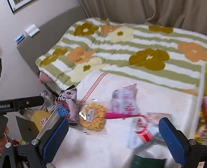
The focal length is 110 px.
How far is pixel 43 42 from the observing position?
0.913 m

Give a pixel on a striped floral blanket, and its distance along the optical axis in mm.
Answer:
(139, 50), 665 mm

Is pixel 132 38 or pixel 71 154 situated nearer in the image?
pixel 71 154

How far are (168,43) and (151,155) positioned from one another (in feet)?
2.306

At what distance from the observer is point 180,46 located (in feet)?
1.883

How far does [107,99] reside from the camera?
1.066ft

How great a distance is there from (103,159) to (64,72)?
60.1 cm

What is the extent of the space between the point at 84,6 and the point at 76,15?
0.604ft

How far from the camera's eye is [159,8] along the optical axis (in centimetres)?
77.8

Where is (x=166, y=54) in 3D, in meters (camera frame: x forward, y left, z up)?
(0.571, -0.377, 0.183)

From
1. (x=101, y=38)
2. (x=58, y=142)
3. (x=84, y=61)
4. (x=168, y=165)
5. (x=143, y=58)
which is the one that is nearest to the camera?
(x=58, y=142)

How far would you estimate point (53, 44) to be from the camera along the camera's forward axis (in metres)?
0.996

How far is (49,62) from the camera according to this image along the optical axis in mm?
777

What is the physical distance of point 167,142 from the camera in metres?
0.080

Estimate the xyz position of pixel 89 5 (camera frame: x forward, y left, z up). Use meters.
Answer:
(1.111, 0.190, 0.969)

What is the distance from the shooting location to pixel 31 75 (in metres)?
0.913

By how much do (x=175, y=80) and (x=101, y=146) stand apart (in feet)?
1.455

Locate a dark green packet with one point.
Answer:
(145,165)

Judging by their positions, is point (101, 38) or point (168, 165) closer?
point (168, 165)
